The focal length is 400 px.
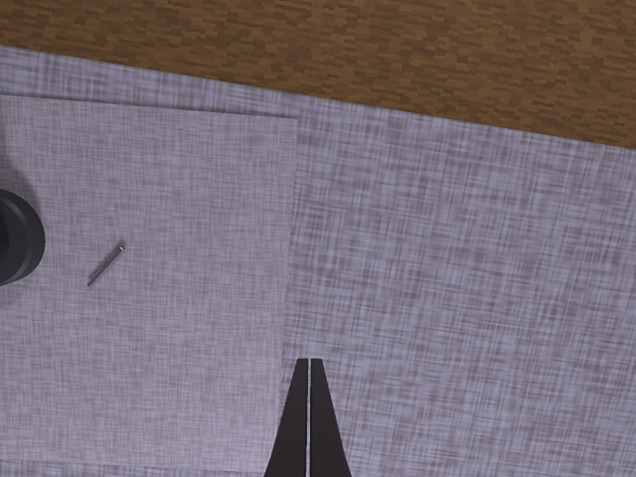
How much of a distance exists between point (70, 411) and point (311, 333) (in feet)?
0.838

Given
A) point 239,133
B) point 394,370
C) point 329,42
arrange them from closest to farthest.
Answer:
point 239,133 < point 394,370 < point 329,42

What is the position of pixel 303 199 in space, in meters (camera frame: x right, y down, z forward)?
(-0.014, -0.037, 0.375)

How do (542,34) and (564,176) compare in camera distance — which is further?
(542,34)

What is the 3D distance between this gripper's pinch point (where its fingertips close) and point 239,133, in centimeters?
26.8

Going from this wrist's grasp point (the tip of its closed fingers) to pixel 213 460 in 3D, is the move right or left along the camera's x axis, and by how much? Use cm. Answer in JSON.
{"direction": "left", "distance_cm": 10.5}

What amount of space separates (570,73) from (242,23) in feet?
2.700

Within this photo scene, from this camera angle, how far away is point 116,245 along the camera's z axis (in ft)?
1.231

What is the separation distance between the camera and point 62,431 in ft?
1.323

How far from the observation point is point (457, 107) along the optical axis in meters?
1.005

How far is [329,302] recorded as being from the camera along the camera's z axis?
1.284 feet

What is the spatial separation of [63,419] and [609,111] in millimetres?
1278

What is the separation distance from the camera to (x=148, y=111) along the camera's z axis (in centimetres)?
35.7

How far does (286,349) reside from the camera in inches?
15.66

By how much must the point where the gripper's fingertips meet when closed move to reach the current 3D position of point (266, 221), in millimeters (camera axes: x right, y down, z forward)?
(-45, -62, 231)

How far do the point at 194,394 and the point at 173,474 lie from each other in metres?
0.096

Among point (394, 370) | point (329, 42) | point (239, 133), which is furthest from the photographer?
point (329, 42)

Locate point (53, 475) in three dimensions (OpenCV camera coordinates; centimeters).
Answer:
(-27.5, 24.6, 41.3)

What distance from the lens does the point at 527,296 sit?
0.395 m

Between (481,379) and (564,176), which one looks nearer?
(564,176)

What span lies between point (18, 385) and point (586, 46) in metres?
1.293

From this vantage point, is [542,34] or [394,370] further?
[542,34]

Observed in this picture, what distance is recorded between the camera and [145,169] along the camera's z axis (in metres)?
0.365

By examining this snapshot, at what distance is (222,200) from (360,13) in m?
0.806

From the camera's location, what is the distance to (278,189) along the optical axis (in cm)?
37.1

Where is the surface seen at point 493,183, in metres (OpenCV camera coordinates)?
(0.166, -0.052, 0.377)

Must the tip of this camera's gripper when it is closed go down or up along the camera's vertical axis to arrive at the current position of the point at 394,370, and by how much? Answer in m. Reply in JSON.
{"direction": "down", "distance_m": 0.088}
